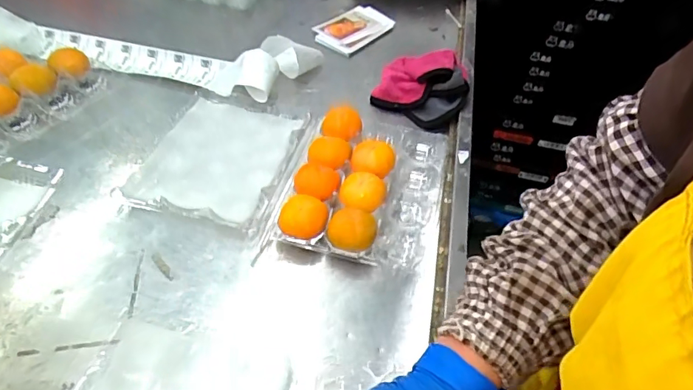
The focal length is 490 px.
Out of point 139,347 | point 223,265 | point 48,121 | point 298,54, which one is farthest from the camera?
point 298,54

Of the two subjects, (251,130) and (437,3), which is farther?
(437,3)

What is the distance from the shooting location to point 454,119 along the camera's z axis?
2.175ft

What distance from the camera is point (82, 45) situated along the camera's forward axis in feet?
2.306

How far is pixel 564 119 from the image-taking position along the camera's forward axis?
1.156 m

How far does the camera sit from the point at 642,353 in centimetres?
17.8

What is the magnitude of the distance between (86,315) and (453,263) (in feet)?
1.174

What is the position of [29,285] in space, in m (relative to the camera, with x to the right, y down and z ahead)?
(-0.305, 0.087, 0.467)

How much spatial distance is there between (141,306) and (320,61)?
43.8 centimetres

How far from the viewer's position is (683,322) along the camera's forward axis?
164 millimetres

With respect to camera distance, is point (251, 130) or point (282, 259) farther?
point (251, 130)

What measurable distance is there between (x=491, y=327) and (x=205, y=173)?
14.93 inches

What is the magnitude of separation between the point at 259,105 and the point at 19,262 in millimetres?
324

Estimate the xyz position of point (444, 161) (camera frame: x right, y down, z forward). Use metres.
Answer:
(0.122, -0.042, 0.609)

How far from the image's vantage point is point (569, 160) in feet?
1.128

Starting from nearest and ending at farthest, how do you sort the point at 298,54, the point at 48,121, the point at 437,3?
the point at 48,121
the point at 298,54
the point at 437,3

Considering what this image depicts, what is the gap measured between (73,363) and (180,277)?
0.114 m

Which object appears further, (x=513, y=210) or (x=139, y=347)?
(x=513, y=210)

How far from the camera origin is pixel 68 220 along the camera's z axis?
518 millimetres

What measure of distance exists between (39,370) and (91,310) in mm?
63

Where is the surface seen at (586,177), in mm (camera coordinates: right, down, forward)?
(161, -12, 326)

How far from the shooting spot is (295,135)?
2.000ft

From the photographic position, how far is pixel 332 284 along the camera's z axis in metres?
0.502
